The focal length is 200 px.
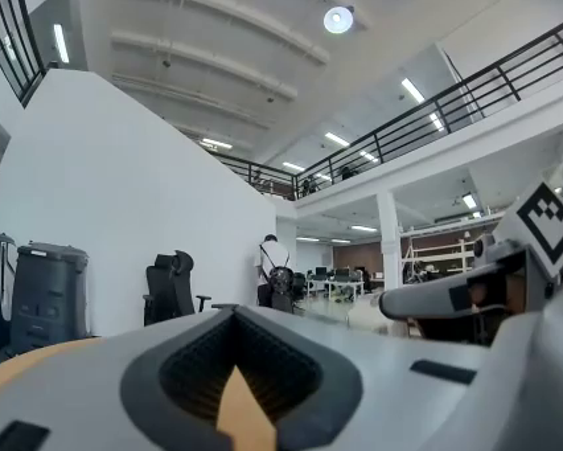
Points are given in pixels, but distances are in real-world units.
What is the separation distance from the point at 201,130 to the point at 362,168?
5804 millimetres

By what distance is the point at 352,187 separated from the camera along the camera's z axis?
4.286 meters

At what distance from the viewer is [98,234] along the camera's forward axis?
161.1 centimetres

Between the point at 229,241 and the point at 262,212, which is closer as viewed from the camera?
the point at 229,241

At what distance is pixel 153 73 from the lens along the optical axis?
398.0 centimetres

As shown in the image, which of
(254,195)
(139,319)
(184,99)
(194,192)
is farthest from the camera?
(184,99)

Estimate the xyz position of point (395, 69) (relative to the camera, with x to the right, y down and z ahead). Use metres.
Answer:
(2.782, -3.375, 3.635)

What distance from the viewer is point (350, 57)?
4.219m

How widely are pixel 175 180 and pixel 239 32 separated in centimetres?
438.1

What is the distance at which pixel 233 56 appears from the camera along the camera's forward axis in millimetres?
4195

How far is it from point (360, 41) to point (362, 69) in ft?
2.528

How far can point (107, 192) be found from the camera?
171.8cm

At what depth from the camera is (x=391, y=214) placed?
11.749 feet

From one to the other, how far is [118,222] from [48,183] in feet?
3.303

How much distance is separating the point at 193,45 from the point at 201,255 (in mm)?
5313

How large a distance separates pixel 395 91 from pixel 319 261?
690.0cm

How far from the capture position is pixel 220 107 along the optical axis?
18.179 ft

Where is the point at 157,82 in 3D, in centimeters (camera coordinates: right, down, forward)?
(-344.2, -424.6, 423.8)

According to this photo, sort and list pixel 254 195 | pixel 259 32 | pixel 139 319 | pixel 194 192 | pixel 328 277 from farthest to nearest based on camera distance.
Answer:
pixel 328 277, pixel 259 32, pixel 254 195, pixel 194 192, pixel 139 319

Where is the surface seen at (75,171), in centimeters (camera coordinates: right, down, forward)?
(-233.0, -60.2, 147.6)

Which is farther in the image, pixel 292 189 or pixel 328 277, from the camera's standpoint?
pixel 328 277

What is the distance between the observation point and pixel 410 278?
349.7 cm

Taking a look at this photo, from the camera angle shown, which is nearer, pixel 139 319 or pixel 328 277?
pixel 139 319
